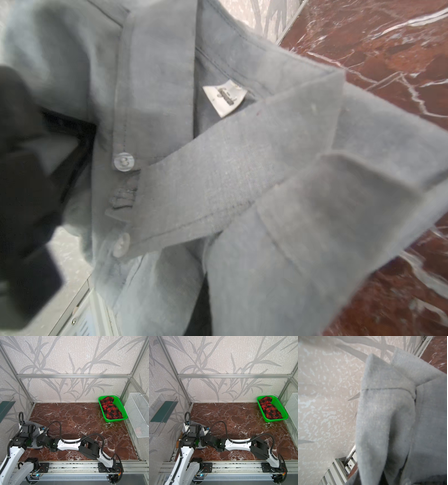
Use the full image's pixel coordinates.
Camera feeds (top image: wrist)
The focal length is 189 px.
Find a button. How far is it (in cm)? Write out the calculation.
Location: (123, 161)
Edge pixels: (112, 162), (134, 162)
Apparent span = 134 - 112 = 22 px
Physical span ≈ 1.3 cm
Distance from the camera = focal length × physical span / apparent span = 189 × 1.3 / 22 = 11.2 cm
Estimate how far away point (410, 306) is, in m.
0.146
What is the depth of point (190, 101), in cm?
12.0
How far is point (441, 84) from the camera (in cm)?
20.4
